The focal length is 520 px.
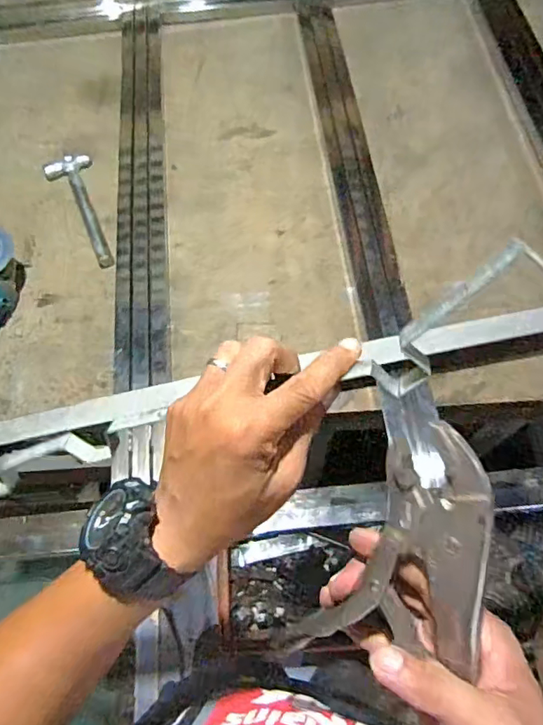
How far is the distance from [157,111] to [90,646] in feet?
3.315

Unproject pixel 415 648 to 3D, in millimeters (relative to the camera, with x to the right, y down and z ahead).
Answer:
(81, 162, 298)

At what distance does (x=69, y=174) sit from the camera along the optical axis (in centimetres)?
97.2

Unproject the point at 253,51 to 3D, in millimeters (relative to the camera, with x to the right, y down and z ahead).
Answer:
(-42, -667, 1115)

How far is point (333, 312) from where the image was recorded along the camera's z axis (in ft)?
2.794

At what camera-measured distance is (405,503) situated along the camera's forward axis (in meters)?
0.292

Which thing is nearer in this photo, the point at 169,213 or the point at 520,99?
the point at 169,213

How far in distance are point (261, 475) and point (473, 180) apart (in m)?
0.860

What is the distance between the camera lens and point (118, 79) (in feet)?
3.562

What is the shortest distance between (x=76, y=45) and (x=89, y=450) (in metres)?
1.097

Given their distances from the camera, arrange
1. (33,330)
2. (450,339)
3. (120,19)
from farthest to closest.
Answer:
(120,19) → (33,330) → (450,339)

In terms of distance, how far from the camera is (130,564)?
0.283 m

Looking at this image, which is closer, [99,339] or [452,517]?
[452,517]

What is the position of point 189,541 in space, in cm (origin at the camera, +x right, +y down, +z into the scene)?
(-4.8, 10.3, 29.4)

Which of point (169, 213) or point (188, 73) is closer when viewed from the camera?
point (169, 213)

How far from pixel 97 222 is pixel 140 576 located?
0.776m

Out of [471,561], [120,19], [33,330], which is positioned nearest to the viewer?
[471,561]

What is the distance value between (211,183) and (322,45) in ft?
1.383

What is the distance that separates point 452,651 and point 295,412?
14.7cm

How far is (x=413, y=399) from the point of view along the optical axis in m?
0.754

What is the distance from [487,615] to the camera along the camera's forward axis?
287 millimetres

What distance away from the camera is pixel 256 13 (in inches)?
45.61

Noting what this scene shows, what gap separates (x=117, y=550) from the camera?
0.280 meters
